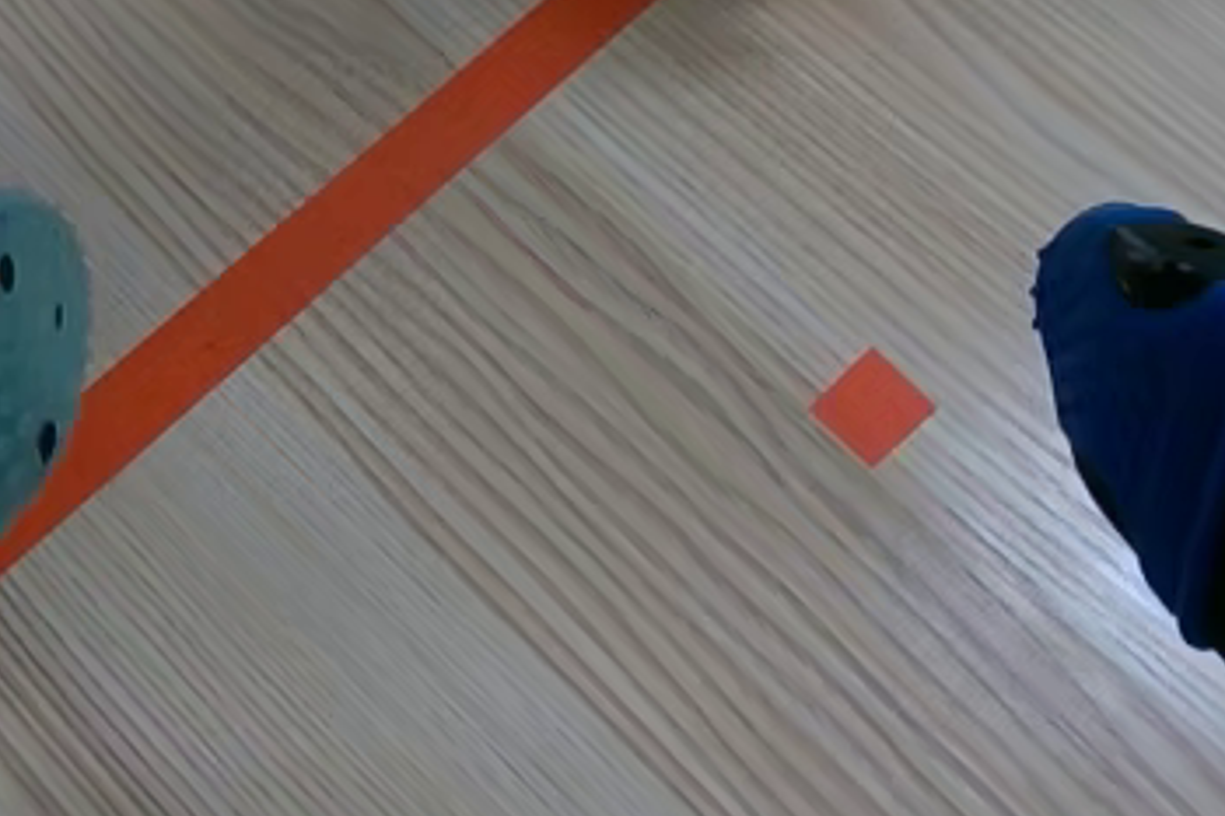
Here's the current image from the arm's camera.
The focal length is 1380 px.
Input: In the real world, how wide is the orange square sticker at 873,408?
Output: ~1.9 centimetres
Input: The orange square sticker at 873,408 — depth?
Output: ~29.5 centimetres
